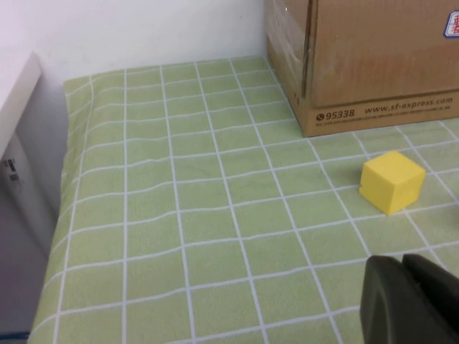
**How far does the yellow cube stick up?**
0.04 m

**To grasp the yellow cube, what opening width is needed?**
0.06 m

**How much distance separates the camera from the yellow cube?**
0.36 m

